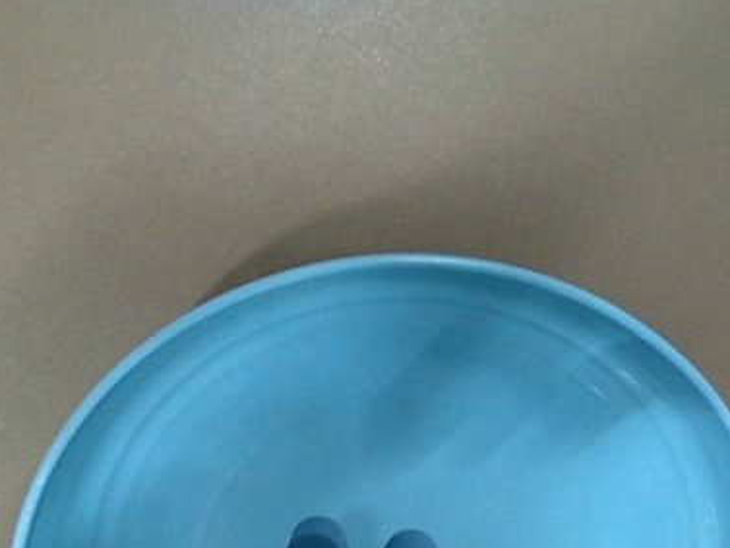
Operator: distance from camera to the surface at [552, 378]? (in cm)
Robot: Maybe 19.3 centimeters.
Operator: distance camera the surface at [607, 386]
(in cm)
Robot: I'd say 19.1 centimeters.
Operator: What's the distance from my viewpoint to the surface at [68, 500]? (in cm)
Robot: The depth is 18.5 centimeters.
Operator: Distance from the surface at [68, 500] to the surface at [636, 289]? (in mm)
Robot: 155 millimeters
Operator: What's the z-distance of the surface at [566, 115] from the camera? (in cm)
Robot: 18.8 centimeters from the camera.
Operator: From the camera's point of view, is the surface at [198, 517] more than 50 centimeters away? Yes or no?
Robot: no
